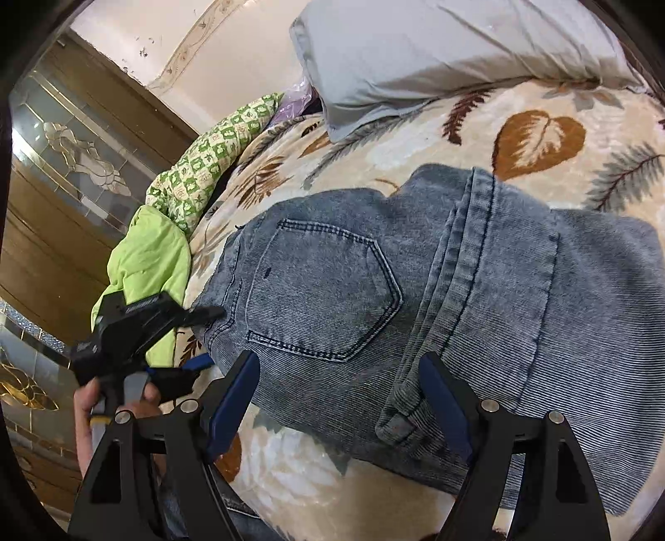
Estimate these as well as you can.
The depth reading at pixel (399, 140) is 31 cm.
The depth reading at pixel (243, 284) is 25 cm.
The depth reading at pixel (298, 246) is 23 cm.
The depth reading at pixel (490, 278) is 14 cm.
